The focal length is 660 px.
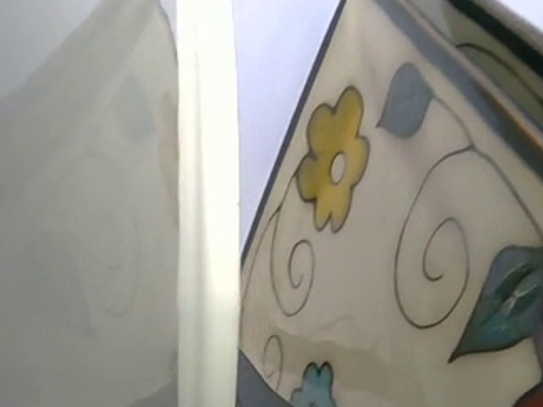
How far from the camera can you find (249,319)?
0.292 meters

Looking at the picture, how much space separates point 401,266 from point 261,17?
19.4 centimetres

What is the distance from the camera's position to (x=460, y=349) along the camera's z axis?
15.3 centimetres

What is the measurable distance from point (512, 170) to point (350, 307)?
3.40 inches

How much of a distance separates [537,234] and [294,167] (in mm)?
142

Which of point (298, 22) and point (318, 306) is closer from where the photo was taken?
point (318, 306)

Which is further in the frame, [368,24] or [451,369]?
[368,24]

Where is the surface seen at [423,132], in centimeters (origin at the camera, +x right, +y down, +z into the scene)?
(3.9, -1.8, 18.0)

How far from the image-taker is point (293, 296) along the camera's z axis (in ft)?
0.836

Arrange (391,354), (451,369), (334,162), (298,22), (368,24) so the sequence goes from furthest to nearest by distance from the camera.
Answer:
(298,22) > (334,162) > (368,24) > (391,354) > (451,369)

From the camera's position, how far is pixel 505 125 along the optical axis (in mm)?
142

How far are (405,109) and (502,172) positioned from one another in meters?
0.054

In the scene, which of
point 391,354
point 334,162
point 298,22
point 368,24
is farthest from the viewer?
point 298,22

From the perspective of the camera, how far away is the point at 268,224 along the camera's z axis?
28.5 cm

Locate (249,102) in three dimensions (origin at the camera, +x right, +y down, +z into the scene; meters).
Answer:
(-0.013, -0.054, 0.361)

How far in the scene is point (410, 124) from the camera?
189mm

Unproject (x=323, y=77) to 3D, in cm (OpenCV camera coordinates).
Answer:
(1.8, -4.5, 24.7)

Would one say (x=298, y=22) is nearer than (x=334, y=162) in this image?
No

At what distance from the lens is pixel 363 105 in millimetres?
220

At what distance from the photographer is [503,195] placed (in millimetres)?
141

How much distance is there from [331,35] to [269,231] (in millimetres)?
85

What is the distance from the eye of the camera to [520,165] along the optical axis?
136 mm

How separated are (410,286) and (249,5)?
20.3 centimetres
